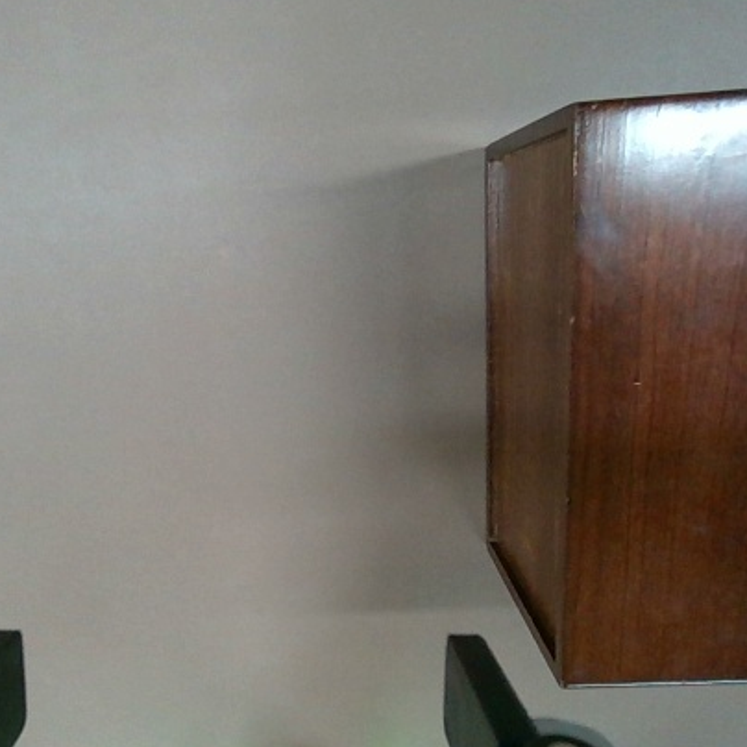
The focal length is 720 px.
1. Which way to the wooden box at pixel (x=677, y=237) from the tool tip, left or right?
Right.
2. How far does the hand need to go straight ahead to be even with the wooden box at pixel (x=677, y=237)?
~9.0 in.
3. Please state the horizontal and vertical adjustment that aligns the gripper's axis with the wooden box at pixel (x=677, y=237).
8.7 in right; 5.1 in up.
